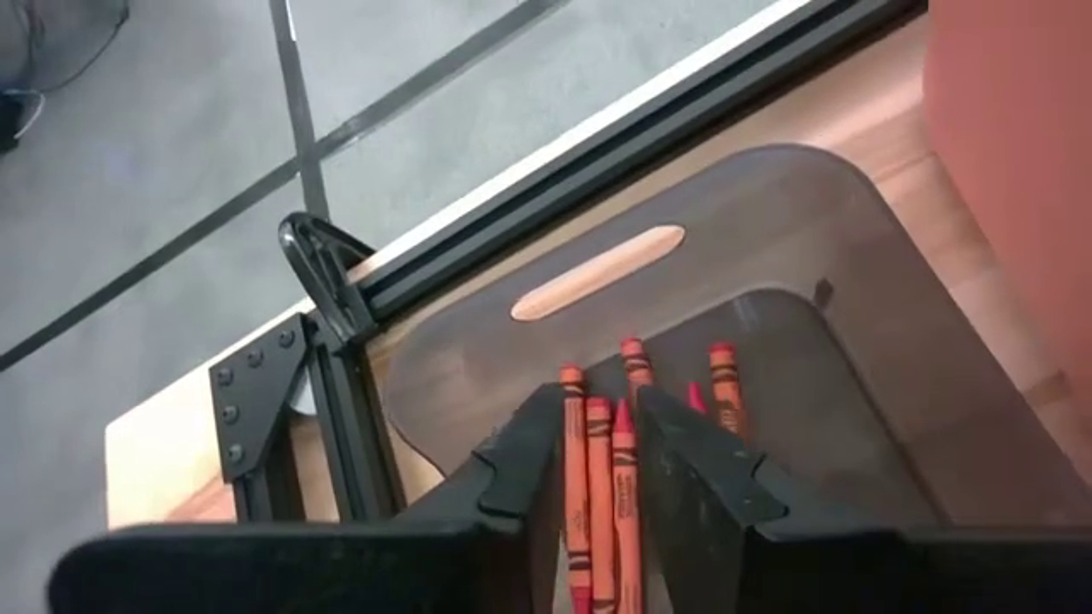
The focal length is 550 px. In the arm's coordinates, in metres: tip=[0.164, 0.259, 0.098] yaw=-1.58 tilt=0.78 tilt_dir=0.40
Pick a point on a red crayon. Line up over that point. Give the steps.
Red crayon: at (621, 495)
Spot straight below the gripper: (686, 455)
Gap right in the picture ≈ -0.021 m
Gap up in the picture ≈ -0.014 m
Picture right, in the arm's axes = (cos(yaw), sin(yaw)) = (cos(-1.58), sin(-1.58)) = (-0.009, -1.000)
Picture up, in the arm's axes = (-sin(yaw), cos(yaw)) = (1.000, -0.009)
Move = gap right × picture right + gap up × picture up = -0.021 × (-0.009, -1.000) + (-0.014) × (1.000, -0.009) = (-0.014, 0.021) m
Target = tip + move = (0.164, 0.259) + (-0.014, 0.021) = (0.150, 0.280) m
Length of the move = √((-0.014)² + 0.021²) = 0.025 m
Lined up before the move (within 0.02 m)? 0.025 ≥ 0.02, so no
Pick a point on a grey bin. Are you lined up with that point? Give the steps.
Grey bin: at (853, 341)
Spot straight below the gripper: (686, 455)
Gap right in the picture ≈ 0.061 m
Gap up in the picture ≈ 0.035 m
Picture right, in the arm's axes = (cos(yaw), sin(yaw)) = (cos(-1.58), sin(-1.58)) = (-0.009, -1.000)
Picture up, in the arm's axes = (-sin(yaw), cos(yaw)) = (1.000, -0.009)
Move = gap right × picture right + gap up × picture up = 0.061 × (-0.009, -1.000) + 0.035 × (1.000, -0.009) = (0.034, -0.061) m
Target = tip + move = (0.164, 0.259) + (0.034, -0.061) = (0.198, 0.198) m
Length of the move = √(0.034² + (-0.061)²) = 0.070 m
Lined up (within 0.02 m)? 0.070 ≥ 0.02, so no
